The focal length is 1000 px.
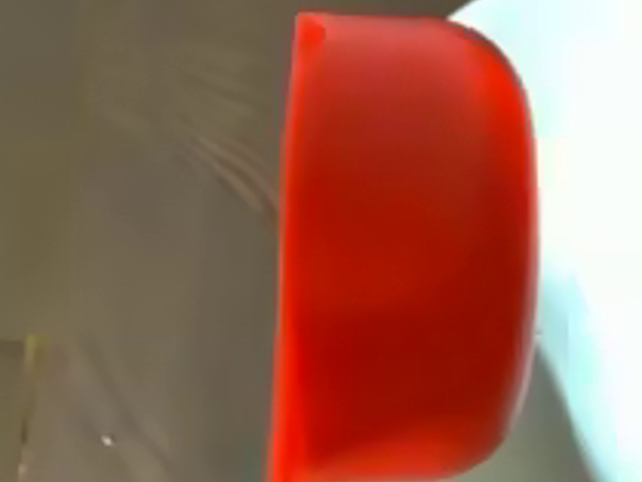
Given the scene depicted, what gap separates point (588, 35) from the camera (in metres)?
0.21

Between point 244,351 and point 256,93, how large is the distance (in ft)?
0.49

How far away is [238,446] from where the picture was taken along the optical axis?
22.00 inches

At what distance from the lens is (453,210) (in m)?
0.10

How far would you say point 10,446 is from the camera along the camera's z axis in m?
1.02

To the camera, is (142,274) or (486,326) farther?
(142,274)

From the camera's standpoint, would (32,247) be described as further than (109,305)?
Yes

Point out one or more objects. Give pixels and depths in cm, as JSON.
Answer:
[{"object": "scoop", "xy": [413, 250], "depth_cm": 9.6}]

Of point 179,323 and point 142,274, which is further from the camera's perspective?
point 142,274

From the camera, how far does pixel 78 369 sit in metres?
0.86

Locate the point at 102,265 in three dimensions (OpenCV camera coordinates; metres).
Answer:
(-0.181, 0.021, 0.818)

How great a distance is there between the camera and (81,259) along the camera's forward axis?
87.6 centimetres

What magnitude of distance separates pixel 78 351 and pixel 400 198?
80.3 centimetres

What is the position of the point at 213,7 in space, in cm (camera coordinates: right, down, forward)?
(-7.1, -15.1, 65.1)

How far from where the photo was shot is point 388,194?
0.319ft

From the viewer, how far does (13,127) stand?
0.93 metres
